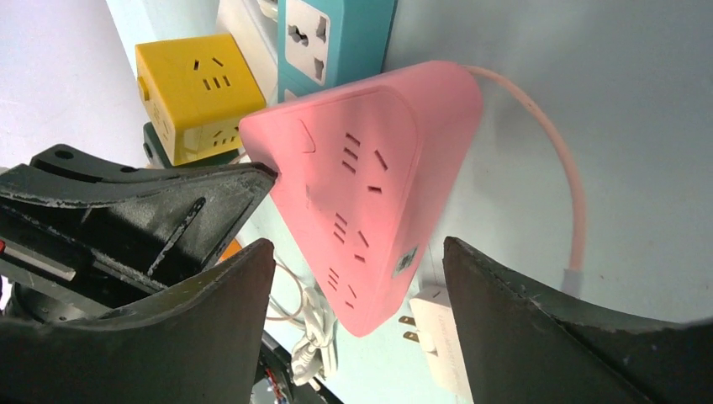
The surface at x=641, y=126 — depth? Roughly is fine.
Estimated at 11 cm.
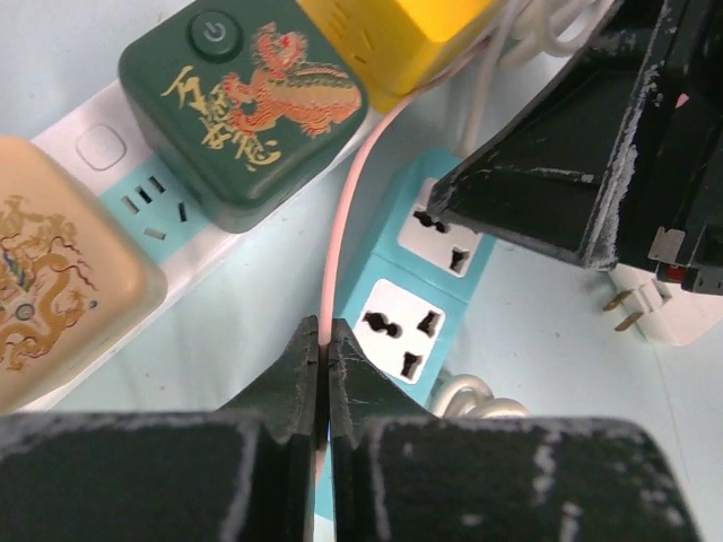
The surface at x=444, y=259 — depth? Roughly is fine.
Estimated at 21 cm.
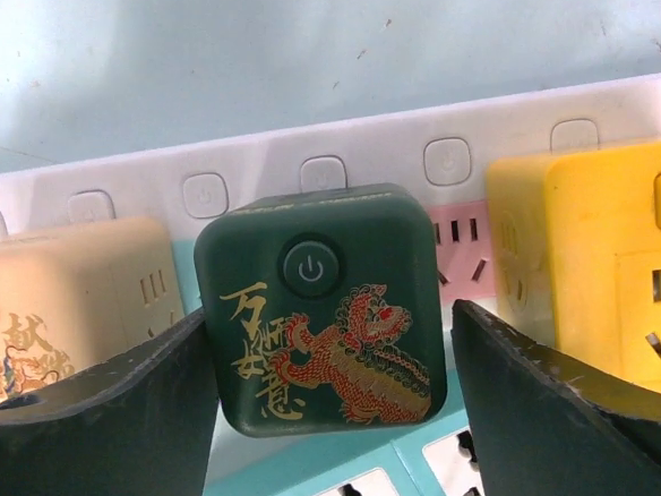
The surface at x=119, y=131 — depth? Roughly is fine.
Estimated at 20 cm.
